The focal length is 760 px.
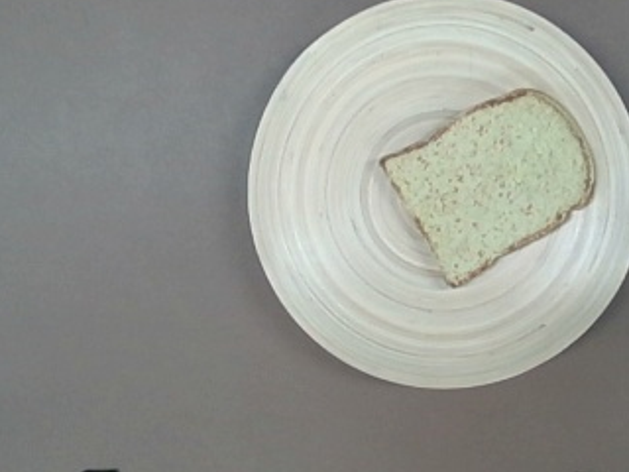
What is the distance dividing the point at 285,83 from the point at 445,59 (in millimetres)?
123

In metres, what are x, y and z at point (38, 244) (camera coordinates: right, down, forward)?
(-0.231, 0.007, 0.668)

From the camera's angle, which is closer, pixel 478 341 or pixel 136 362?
pixel 478 341

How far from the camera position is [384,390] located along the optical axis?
2.105ft

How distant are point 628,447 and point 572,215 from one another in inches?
8.22

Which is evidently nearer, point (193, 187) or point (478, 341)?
point (478, 341)

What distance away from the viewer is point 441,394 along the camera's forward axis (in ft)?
2.083

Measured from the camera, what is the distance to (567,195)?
1.833 feet

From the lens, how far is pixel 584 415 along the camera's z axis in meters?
0.617

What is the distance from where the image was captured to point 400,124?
1.971 ft

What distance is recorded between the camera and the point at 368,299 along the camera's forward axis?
0.614 meters

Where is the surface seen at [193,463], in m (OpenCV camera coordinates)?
(-0.102, 0.195, 0.670)

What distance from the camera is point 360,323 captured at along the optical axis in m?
0.612

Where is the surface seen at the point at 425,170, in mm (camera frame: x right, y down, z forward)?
(87, -51, 588)

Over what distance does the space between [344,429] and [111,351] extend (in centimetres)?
21.0

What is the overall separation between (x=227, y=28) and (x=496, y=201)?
0.258m

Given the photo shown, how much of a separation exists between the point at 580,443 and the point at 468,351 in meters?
0.131

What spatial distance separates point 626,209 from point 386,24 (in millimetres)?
229

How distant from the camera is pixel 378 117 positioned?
1.968ft

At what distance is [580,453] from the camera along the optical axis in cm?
62.0

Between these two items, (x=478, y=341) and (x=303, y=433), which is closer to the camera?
(x=478, y=341)
